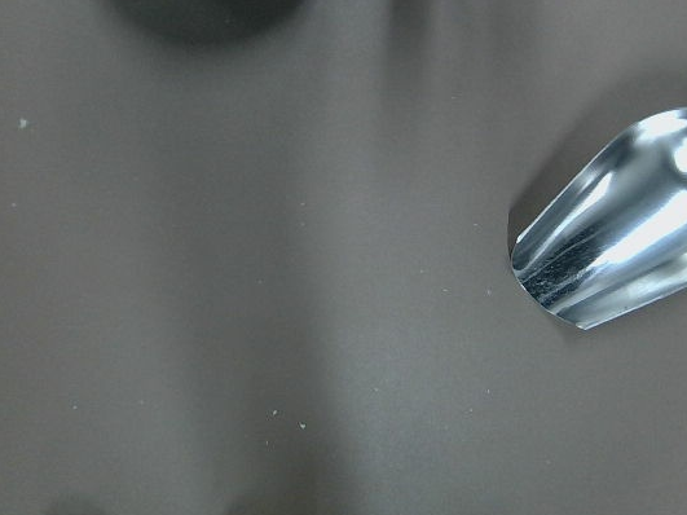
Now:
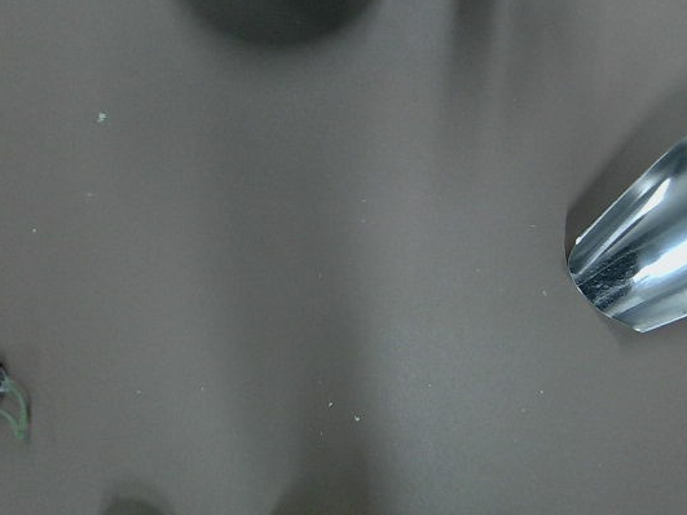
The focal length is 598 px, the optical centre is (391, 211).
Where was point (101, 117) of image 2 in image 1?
[23, 123]
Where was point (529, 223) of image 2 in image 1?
[472, 222]
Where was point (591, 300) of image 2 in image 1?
[536, 298]
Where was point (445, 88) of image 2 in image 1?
[382, 86]
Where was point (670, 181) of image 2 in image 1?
[612, 175]
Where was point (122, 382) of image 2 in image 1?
[57, 398]
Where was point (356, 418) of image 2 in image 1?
[301, 425]
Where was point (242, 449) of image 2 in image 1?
[186, 462]
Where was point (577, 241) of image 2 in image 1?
[519, 238]
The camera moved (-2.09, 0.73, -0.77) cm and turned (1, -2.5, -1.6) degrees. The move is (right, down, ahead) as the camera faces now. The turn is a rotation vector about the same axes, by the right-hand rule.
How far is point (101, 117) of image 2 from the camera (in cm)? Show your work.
In image 1: (23, 123)
Lens distortion: small
Corrected for the turn = (23, 123) rotated by (-1, 2.5, 1.6) degrees = (61, 126)
Parallax in x = 61 - 101 = -40 px
Pixels from centre = 61 - 391 = -330 px
Depth = (focal length · move right - pixels from centre · move ahead) / parallax = (598 · (-2.09) - (-330) · (-0.77)) / (-40) = (-1249.82 - 254.1) / (-40) = -1503.92 / (-40) = 37.6 cm
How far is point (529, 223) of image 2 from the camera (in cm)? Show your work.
In image 1: (472, 222)
Lens distortion: small
Corrected for the turn = (472, 222) rotated by (-1, 2.5, 1.6) degrees = (498, 235)
Parallax in x = 498 - 529 = -31 px
Pixels from centre = 498 - 391 = 107 px
Depth = (focal length · move right - pixels from centre · move ahead) / parallax = (598 · (-2.09) - 107 · (-0.77)) / (-31) = (-1249.82 - (-82.39)) / (-31) = -1167.43 / (-31) = 37.7 cm
